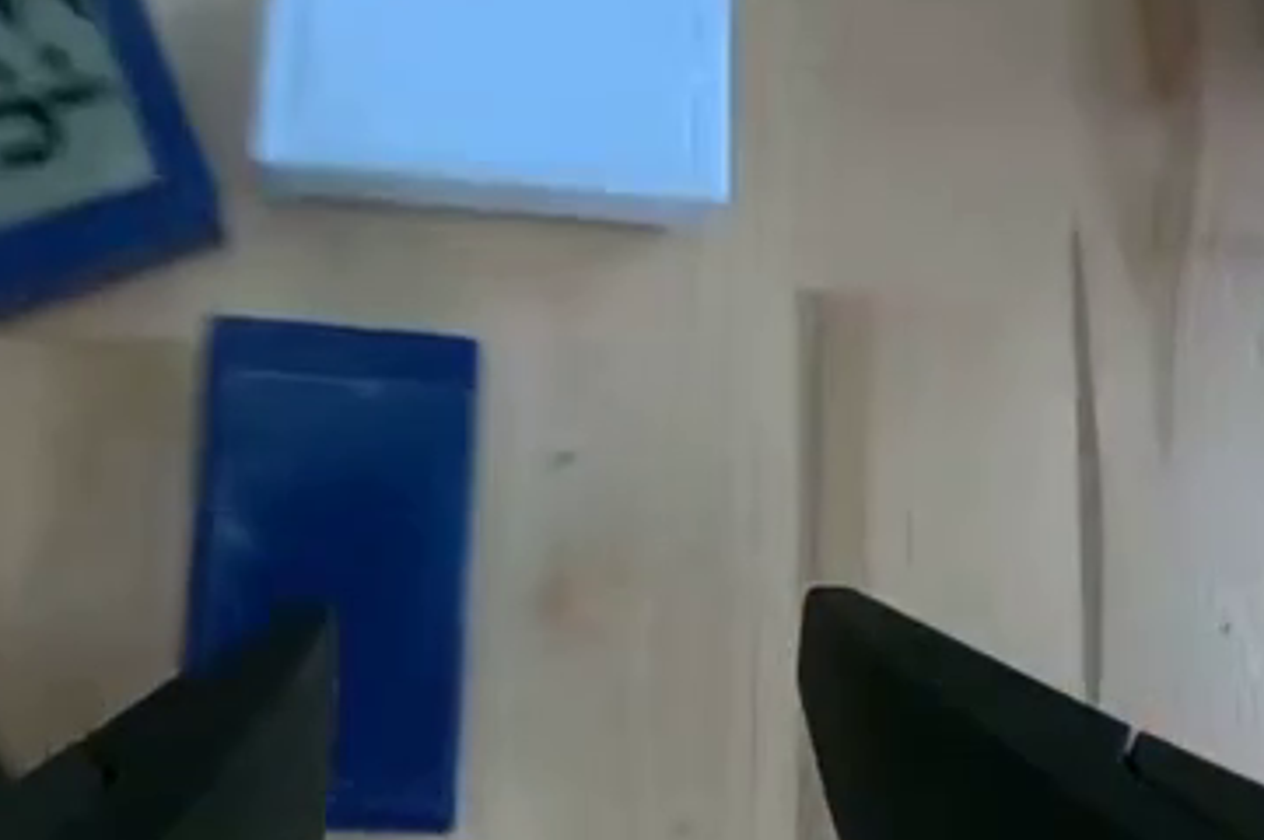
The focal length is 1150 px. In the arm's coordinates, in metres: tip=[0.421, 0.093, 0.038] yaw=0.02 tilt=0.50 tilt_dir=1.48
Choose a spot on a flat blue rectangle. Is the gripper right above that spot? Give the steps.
Flat blue rectangle: at (330, 572)
Going straight down, the gripper lands at: (544, 652)
Gap right in the picture ≈ -0.028 m
Gap up in the picture ≈ 0.010 m
Picture right, in the arm's axes = (cos(yaw), sin(yaw)) = (cos(0.02), sin(0.02)) = (1.000, 0.020)
Picture up, in the arm's axes = (-sin(yaw), cos(yaw)) = (-0.020, 1.000)
Move = gap right × picture right + gap up × picture up = -0.028 × (1.000, 0.020) + 0.010 × (-0.020, 1.000) = (-0.028, 0.009) m
Target = tip + move = (0.421, 0.093) + (-0.028, 0.009) = (0.393, 0.102) m
Distance to move = √((-0.028)² + 0.009²) = 0.029 m
Lined up (within 0.02 m)? 0.029 ≥ 0.02, so no
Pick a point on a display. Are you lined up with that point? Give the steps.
Display: at (12, 57)
Going straight down, the gripper lands at: (544, 652)
Gap right in the picture ≈ -0.070 m
Gap up in the picture ≈ 0.074 m
Picture right, in the arm's axes = (cos(yaw), sin(yaw)) = (cos(0.02), sin(0.02)) = (1.000, 0.020)
Picture up, in the arm's axes = (-sin(yaw), cos(yaw)) = (-0.020, 1.000)
Move = gap right × picture right + gap up × picture up = -0.070 × (1.000, 0.020) + 0.074 × (-0.020, 1.000) = (-0.071, 0.073) m
Target = tip + move = (0.421, 0.093) + (-0.071, 0.073) = (0.350, 0.166) m
Distance to move = √((-0.071)² + 0.073²) = 0.102 m
Lined up (within 0.02 m)? 0.102 ≥ 0.02, so no
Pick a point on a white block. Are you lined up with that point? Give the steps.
White block: at (495, 68)
Going straight down, the gripper lands at: (544, 652)
Gap right in the picture ≈ -0.008 m
Gap up in the picture ≈ 0.075 m
Picture right, in the arm's axes = (cos(yaw), sin(yaw)) = (cos(0.02), sin(0.02)) = (1.000, 0.020)
Picture up, in the arm's axes = (-sin(yaw), cos(yaw)) = (-0.020, 1.000)
Move = gap right × picture right + gap up × picture up = -0.008 × (1.000, 0.020) + 0.075 × (-0.020, 1.000) = (-0.009, 0.075) m
Target = tip + move = (0.421, 0.093) + (-0.009, 0.075) = (0.412, 0.168) m
Distance to move = √((-0.009)² + 0.075²) = 0.076 m
Lined up (within 0.02 m)? 0.076 ≥ 0.02, so no
